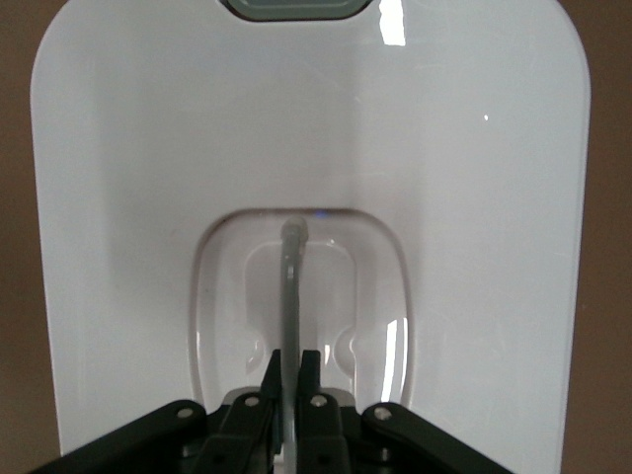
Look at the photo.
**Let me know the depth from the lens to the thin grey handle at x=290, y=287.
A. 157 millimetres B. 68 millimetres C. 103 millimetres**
A

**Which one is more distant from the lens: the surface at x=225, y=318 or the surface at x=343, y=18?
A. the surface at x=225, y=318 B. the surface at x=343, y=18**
A

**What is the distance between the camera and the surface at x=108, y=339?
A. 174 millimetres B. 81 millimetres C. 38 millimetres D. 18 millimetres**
A

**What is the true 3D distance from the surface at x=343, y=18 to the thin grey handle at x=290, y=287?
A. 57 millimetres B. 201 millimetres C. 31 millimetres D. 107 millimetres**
D

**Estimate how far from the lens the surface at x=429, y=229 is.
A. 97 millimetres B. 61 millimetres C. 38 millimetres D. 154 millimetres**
D

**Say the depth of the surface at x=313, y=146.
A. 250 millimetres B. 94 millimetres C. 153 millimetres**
C

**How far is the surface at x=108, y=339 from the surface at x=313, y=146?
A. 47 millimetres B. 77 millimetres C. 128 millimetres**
C

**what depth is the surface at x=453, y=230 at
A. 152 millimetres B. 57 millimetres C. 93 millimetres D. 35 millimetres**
A

